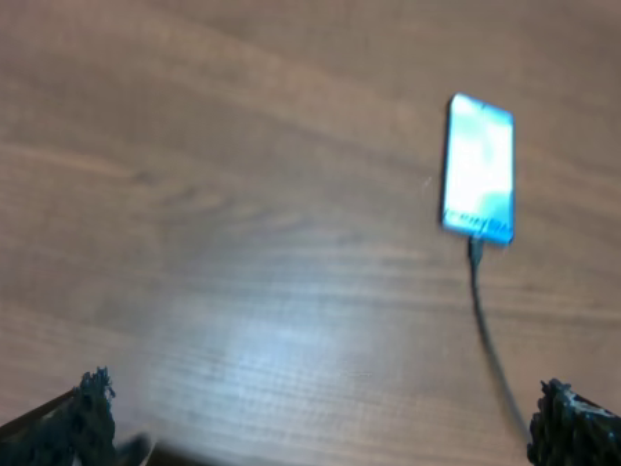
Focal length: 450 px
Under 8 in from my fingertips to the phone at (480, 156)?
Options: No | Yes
No
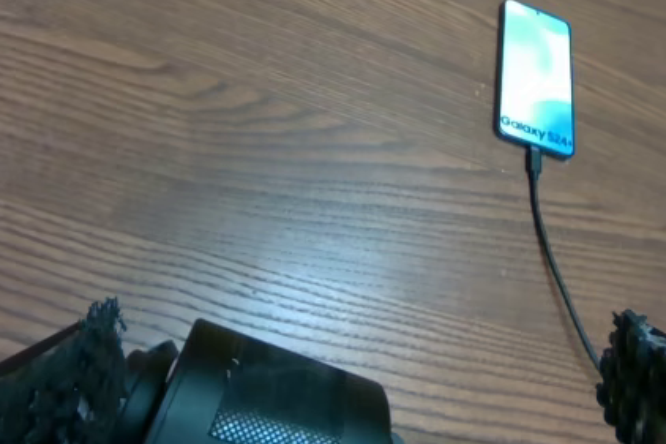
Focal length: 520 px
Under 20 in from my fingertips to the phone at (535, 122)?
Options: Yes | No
Yes
